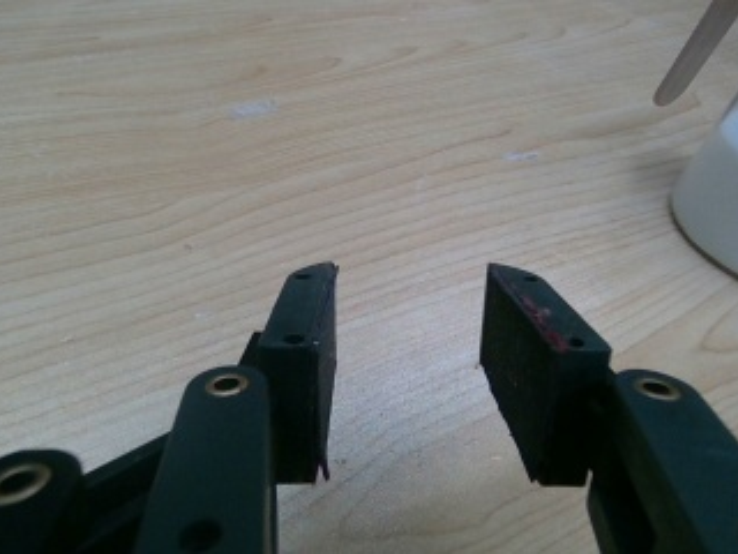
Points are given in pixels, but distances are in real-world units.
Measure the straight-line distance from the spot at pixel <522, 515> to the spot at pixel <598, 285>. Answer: It comes to 8.9 centimeters.
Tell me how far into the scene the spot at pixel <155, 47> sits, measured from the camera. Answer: 26.8 centimeters or so.
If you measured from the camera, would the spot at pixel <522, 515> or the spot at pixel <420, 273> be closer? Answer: The spot at pixel <522, 515>, it seems.
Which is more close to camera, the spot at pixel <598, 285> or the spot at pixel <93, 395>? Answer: The spot at pixel <93, 395> is nearer the lens.
